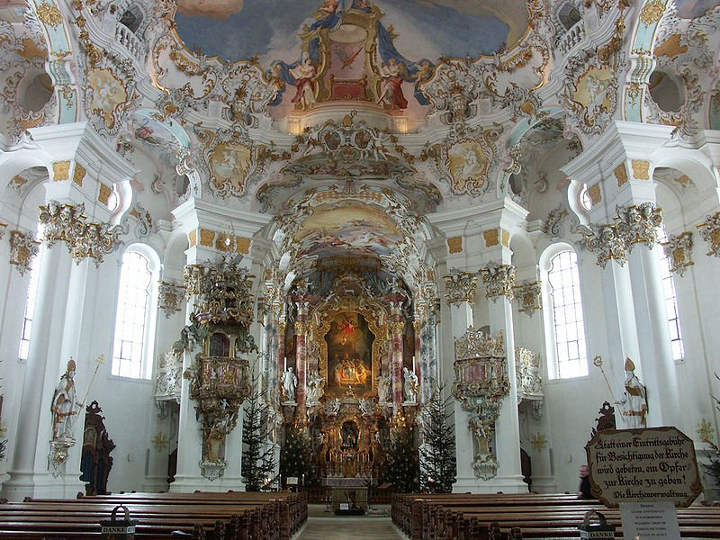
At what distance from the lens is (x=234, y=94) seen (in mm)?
18578

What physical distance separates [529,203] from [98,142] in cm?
1223

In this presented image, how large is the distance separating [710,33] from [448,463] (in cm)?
1187

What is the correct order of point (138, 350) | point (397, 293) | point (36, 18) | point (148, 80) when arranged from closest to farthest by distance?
1. point (36, 18)
2. point (148, 80)
3. point (138, 350)
4. point (397, 293)

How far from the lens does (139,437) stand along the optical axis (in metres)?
18.9

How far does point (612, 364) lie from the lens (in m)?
13.6

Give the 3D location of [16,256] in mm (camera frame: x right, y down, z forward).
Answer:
(-8001, -325, 16250)

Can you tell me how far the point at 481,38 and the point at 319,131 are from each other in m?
4.87

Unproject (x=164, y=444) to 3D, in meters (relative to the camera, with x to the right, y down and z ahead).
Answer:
(-5.42, 4.82, 19.30)

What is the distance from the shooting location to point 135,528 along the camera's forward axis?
6203mm

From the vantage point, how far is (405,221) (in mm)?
22766

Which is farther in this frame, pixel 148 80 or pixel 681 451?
pixel 148 80

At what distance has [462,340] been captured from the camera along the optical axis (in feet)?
57.3

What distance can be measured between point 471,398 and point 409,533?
13.4 ft

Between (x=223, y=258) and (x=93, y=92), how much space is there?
528cm

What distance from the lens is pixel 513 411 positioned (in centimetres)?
1686

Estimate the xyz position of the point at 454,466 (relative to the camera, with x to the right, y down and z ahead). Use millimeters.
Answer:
(2515, 5208, 18469)

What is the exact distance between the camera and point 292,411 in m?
31.5

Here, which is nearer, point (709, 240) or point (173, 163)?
point (709, 240)

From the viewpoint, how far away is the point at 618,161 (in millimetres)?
13797

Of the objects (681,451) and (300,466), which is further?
(300,466)

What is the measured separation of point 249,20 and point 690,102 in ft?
35.2

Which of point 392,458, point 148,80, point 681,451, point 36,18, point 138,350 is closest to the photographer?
point 681,451
